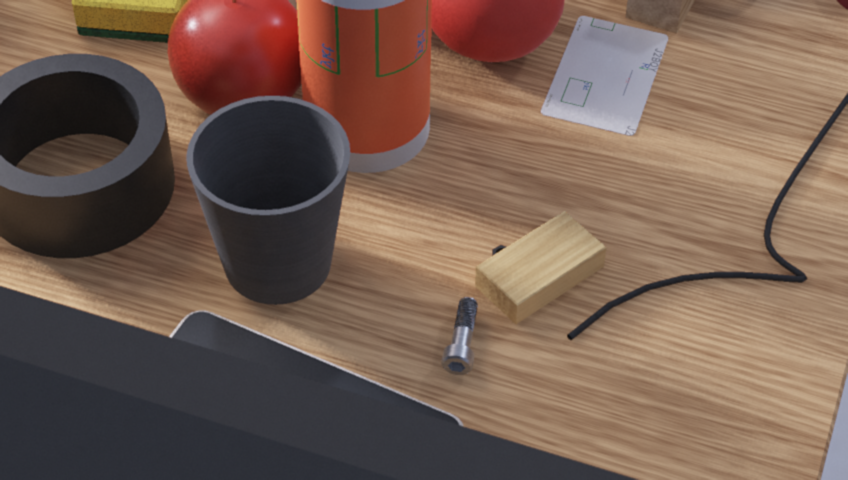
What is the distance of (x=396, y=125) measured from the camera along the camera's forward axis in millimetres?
921

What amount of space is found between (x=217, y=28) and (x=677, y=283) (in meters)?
0.275

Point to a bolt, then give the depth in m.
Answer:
(461,339), 0.854 m

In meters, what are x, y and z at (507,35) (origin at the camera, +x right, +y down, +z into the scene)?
(0.046, -0.112, 0.955)

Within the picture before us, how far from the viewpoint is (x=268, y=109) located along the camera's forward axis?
34.08 inches

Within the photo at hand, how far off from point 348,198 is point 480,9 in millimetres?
126

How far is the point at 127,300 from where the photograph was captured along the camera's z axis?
884mm

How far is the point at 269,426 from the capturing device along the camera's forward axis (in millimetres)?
428

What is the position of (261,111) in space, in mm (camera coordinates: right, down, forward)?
(-81, -64, 866)

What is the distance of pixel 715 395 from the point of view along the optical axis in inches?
33.45

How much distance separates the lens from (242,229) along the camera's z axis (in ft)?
2.712

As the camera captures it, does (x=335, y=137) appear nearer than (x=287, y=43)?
Yes

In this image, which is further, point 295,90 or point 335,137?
point 295,90

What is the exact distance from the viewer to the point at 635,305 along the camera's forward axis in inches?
34.86

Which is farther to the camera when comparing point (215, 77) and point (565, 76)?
point (565, 76)

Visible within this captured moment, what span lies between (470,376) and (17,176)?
0.248m

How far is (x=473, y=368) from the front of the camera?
859 millimetres

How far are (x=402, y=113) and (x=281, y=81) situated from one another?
69mm
